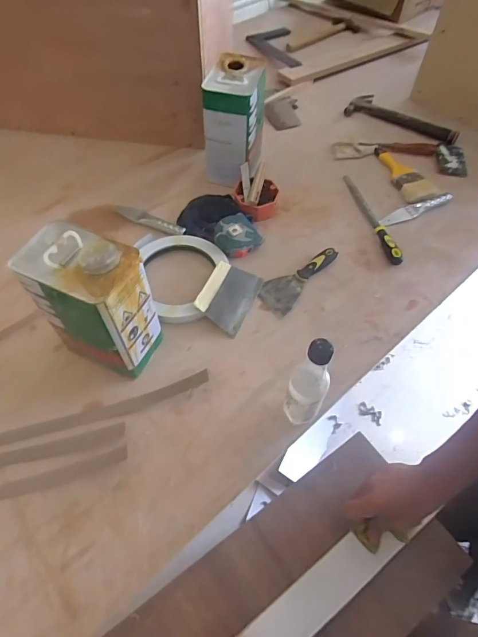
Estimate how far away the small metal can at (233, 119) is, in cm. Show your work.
Edges: (233, 52), (233, 187)
Real size across the view ~ 31.0 cm
Size in pixels = 187 - 52 = 135 px
Focal length ~ 390 px
Depth = focal length * real size / size in pixels = 390 * 31.0 / 135 = 89.6 cm
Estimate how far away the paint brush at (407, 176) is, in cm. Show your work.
Edges: (374, 150), (436, 197)
Real size across the view ~ 19.8 cm
Size in pixels = sqrt((436 - 374)**2 + (197 - 150)**2) = 78 px
Depth = focal length * real size / size in pixels = 390 * 19.8 / 78 = 99.0 cm
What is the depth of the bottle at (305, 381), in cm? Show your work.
Edges: (329, 341), (292, 424)
Real size across the view ~ 13.1 cm
Size in pixels = sqrt((329 - 292)**2 + (424 - 341)**2) = 91 px
Depth = focal length * real size / size in pixels = 390 * 13.1 / 91 = 56.1 cm
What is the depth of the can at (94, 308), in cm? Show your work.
Edges: (42, 228), (145, 367)
Real size across the view ~ 27.7 cm
Size in pixels = sqrt((145 - 42)**2 + (367 - 228)**2) = 173 px
Depth = focal length * real size / size in pixels = 390 * 27.7 / 173 = 62.4 cm
